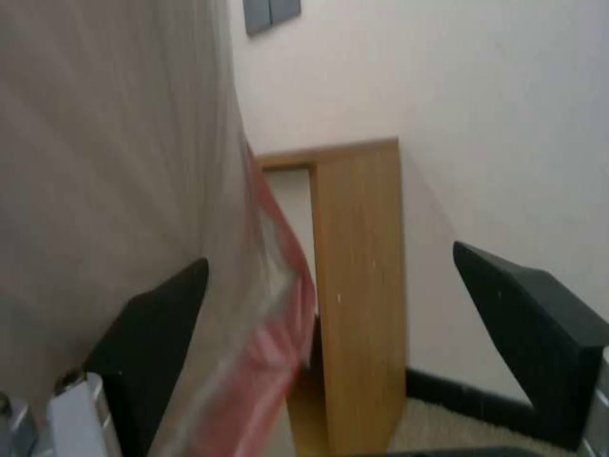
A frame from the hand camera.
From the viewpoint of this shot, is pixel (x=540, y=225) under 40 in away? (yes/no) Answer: Yes.
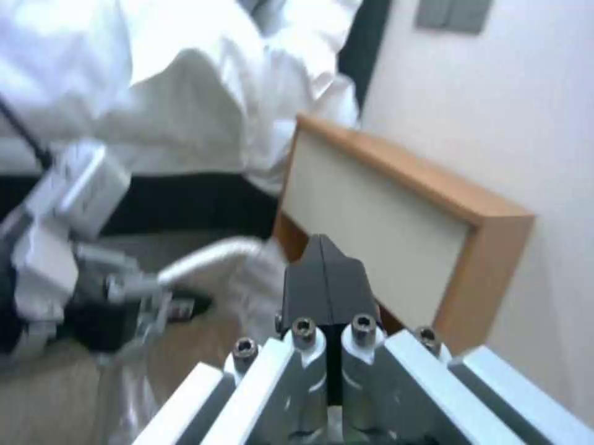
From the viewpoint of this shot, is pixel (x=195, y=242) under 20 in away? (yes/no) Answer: No.
